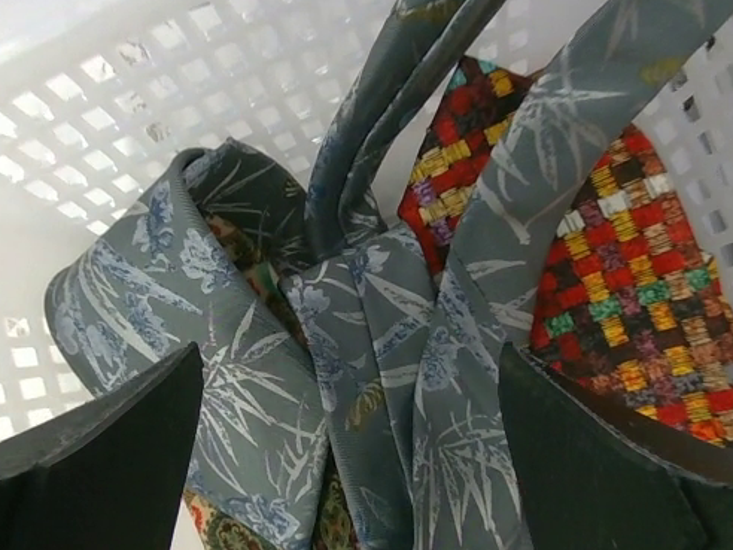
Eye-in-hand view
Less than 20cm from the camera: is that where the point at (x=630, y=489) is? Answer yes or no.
yes
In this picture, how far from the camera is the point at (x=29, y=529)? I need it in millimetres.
69
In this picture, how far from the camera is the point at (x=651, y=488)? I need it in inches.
2.9
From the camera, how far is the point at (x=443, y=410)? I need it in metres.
0.164
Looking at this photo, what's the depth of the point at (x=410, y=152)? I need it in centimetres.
21.1
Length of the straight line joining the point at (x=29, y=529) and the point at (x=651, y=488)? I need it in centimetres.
7.8
